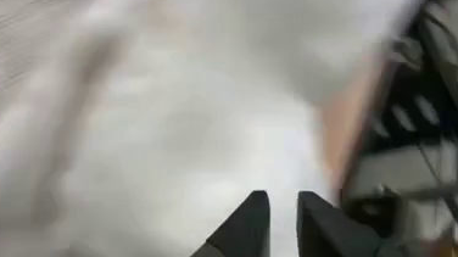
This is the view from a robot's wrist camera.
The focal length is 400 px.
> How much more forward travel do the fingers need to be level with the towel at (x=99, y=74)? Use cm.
5.8 centimetres
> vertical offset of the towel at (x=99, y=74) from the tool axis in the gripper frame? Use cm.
up 2.6 centimetres
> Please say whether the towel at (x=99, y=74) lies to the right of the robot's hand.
no
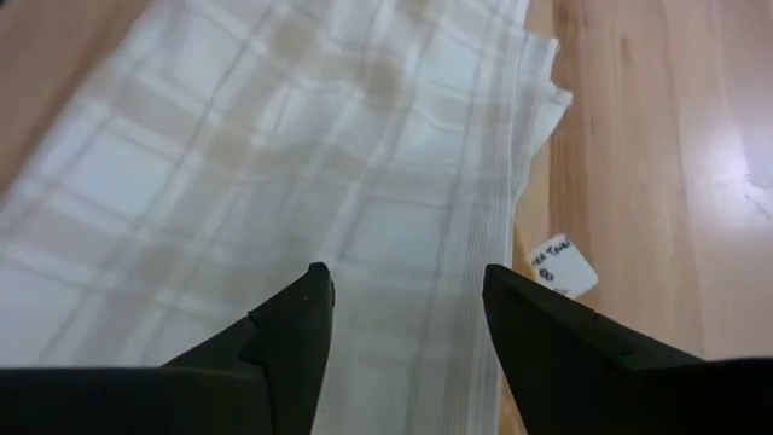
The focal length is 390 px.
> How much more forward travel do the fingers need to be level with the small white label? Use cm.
11.2 centimetres
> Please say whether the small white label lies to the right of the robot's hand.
yes
